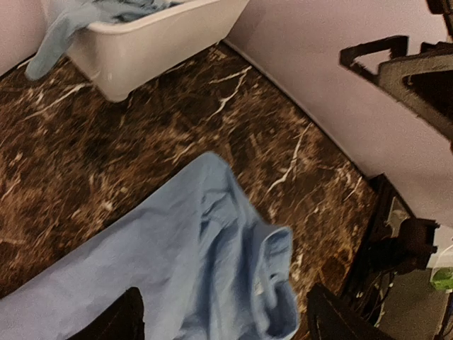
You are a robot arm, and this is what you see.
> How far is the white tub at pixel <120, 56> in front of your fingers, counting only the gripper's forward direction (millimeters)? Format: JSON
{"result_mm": 222}
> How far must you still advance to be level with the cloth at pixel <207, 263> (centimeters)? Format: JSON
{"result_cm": 15.9}
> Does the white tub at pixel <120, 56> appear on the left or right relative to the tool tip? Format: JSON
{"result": "left"}
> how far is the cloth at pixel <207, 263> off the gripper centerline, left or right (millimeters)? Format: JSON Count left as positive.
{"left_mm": 20}
